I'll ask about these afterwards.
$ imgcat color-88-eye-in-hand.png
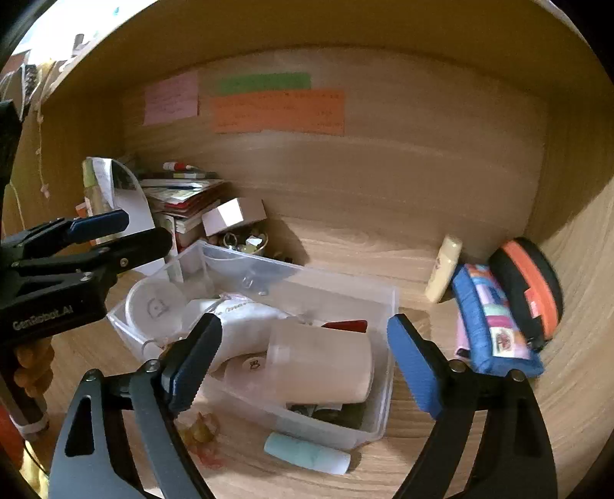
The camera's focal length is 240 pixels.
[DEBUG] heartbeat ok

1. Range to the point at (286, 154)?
0.32 metres
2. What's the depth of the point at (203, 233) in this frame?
0.35 metres
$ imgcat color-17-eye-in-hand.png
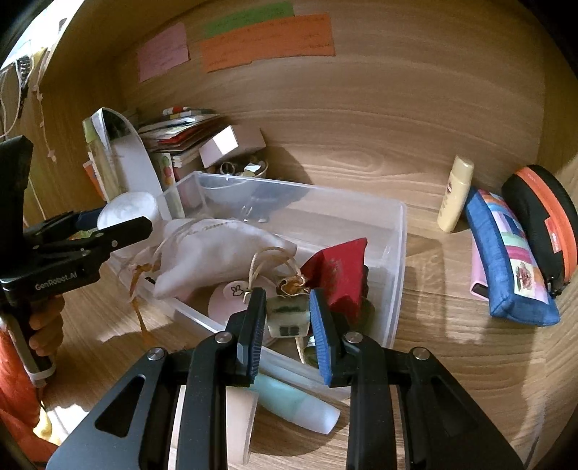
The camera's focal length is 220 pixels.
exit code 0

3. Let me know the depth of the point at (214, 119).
0.30 metres
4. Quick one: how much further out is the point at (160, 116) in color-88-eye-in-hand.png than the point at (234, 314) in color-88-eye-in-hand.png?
0.15 metres
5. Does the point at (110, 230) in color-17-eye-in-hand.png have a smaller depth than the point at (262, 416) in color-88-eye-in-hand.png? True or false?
true
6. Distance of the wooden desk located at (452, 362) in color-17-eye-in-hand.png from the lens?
0.13 metres
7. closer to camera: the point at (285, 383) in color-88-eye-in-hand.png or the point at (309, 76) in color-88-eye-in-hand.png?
the point at (285, 383) in color-88-eye-in-hand.png
